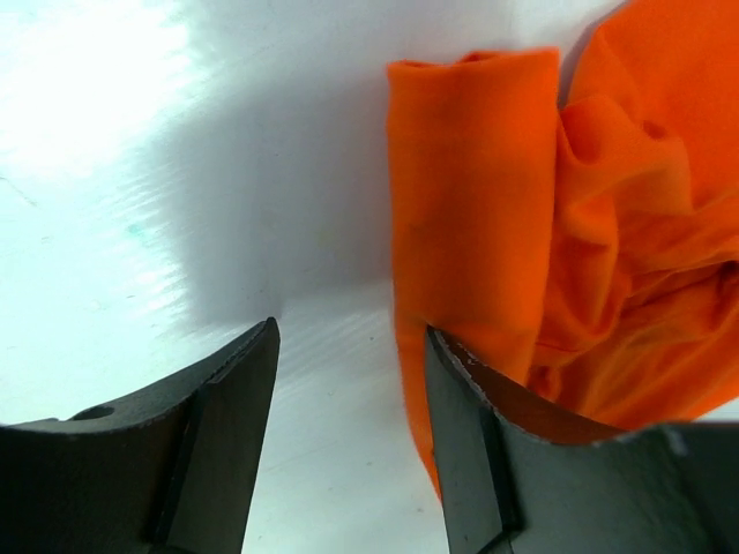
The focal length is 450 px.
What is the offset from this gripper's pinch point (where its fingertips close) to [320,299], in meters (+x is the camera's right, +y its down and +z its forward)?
(-0.011, -0.011, 0.009)

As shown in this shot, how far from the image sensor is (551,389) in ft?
0.622

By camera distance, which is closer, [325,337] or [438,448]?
[438,448]

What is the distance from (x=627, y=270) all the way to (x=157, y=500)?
0.170 metres

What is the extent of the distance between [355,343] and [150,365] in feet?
0.236

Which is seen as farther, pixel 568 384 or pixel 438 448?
pixel 568 384

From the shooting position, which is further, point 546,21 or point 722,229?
point 722,229

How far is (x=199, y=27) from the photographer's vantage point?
112 millimetres

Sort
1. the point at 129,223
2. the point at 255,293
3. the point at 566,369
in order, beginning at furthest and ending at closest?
the point at 566,369, the point at 255,293, the point at 129,223

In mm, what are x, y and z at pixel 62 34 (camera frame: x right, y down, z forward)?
(-73, -59, 106)

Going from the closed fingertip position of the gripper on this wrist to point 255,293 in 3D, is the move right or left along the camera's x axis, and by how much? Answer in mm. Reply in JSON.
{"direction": "left", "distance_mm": 31}

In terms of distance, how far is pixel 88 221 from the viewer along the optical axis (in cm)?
12.8

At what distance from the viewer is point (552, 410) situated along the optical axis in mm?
82

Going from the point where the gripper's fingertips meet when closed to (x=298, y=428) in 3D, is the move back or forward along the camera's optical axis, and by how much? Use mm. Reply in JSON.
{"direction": "forward", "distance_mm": 35}

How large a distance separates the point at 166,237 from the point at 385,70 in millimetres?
80

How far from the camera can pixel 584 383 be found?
0.642 ft

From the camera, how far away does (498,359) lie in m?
0.140

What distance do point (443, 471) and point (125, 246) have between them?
0.360 feet

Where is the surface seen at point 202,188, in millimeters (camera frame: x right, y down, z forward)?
(-48, -27, 131)

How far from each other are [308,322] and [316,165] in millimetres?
56

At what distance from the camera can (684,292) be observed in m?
0.182

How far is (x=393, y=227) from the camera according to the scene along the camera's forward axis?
5.52 inches

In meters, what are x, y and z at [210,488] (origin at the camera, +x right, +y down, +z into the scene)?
(-0.031, 0.042, 0.089)

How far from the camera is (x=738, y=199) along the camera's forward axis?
158mm

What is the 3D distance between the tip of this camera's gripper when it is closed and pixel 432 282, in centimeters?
3.4

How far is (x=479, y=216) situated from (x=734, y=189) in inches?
4.05

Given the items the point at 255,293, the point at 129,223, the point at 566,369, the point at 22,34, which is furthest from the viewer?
the point at 566,369
